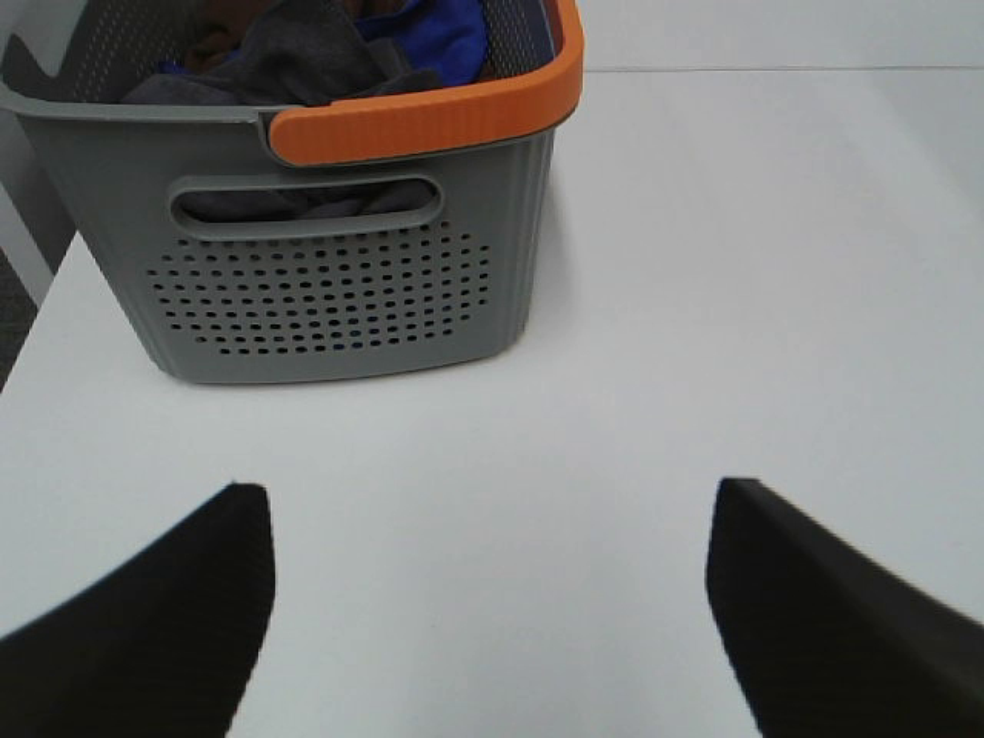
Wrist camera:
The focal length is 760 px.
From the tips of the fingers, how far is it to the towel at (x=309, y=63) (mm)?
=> 412
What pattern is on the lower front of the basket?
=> It has rows of small round holes.
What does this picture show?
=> A grey plastic basket with an orange handle holds dark grey, blue and brown cloth on a white tabletop, with two dark gripper fingers in the foreground.
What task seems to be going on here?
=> It looks like cloth items are being handled, perhaps taken out of a laundry basket to be folded.
